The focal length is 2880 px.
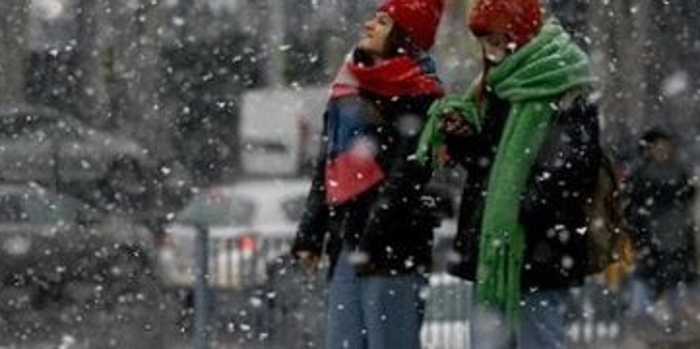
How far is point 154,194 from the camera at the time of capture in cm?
3761

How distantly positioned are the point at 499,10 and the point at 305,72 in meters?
40.7

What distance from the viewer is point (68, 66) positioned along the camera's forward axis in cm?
5160

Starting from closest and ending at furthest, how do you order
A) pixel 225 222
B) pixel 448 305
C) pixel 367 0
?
1. pixel 448 305
2. pixel 225 222
3. pixel 367 0

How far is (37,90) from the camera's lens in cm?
5017

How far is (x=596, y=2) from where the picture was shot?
164ft

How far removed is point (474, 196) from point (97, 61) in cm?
4232

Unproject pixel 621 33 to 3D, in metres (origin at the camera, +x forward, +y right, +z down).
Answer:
(50.53, 4.73, -2.45)

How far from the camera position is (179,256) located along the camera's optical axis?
28.1 meters

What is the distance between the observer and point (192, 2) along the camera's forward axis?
53291mm

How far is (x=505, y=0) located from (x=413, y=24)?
1.33ft

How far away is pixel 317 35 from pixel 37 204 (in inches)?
906

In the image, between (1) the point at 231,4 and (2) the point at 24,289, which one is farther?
(1) the point at 231,4

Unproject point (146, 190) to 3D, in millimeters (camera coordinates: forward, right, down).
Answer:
(37267, -2638, 213)

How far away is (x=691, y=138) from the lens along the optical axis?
146 ft

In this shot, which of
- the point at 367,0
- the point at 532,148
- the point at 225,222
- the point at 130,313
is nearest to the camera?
the point at 532,148

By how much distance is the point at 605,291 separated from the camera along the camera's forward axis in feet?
60.8

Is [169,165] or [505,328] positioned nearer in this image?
[505,328]

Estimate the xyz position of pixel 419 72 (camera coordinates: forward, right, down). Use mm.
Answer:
(9739, 235, -343)

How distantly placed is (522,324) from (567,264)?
27 centimetres

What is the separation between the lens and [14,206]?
1143 inches

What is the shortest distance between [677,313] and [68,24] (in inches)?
1317

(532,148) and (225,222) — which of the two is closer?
(532,148)
